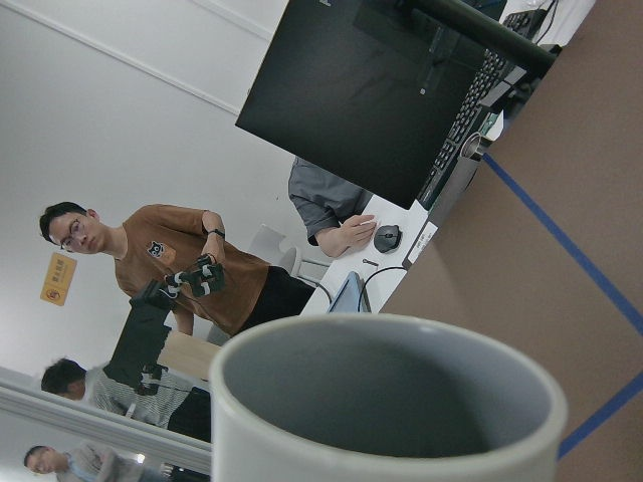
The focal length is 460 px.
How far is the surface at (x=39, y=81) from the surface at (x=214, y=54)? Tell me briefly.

The surface at (x=214, y=54) lies at a distance from the surface at (x=39, y=81) of about 35.9 in.

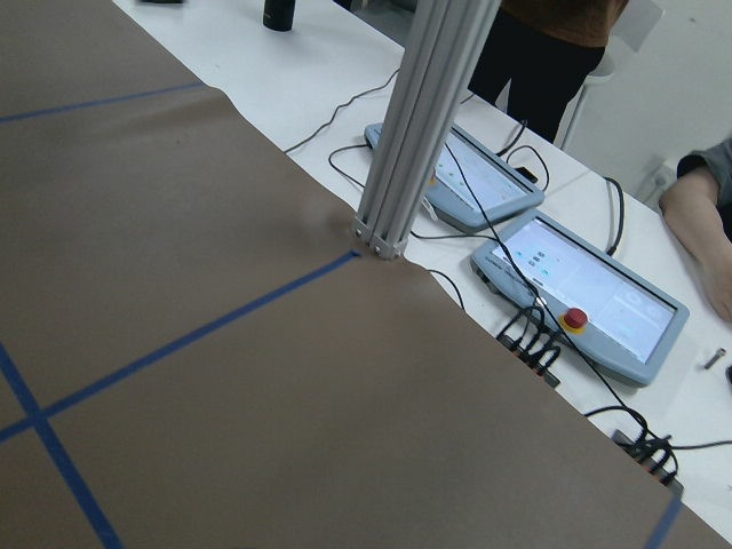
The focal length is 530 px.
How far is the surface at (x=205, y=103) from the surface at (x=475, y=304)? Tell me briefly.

The surface at (x=475, y=304) lies at a distance from the surface at (x=205, y=103) of about 19.1 in.

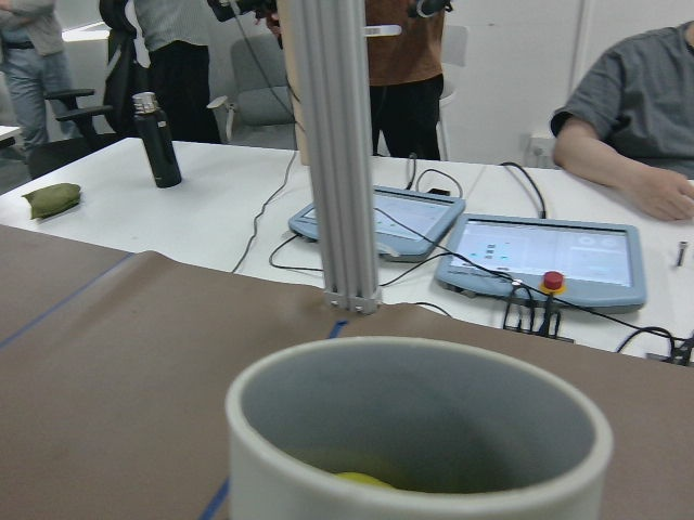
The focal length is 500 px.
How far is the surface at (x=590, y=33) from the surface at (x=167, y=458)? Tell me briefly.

The surface at (x=167, y=458) lies at a distance from the surface at (x=590, y=33) of about 86.5 in.

